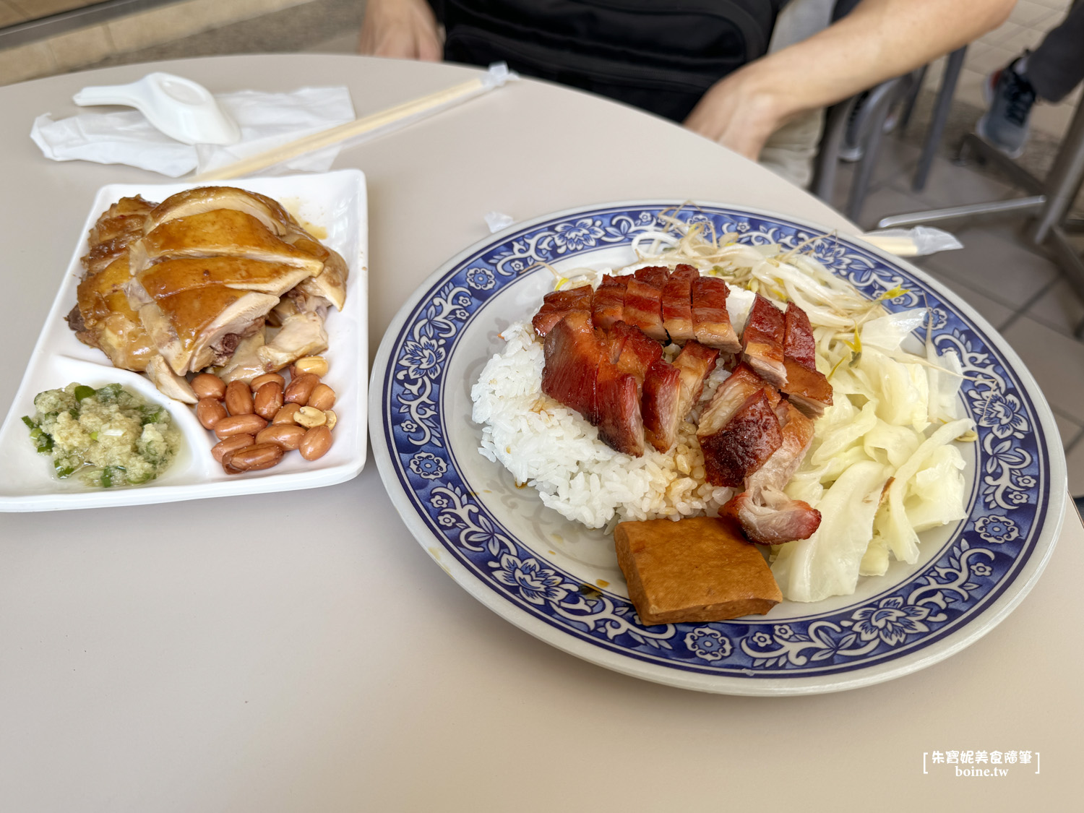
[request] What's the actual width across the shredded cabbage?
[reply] around 8.4 cm
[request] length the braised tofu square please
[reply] around 5.5 cm
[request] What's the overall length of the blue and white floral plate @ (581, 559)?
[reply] around 24.6 cm
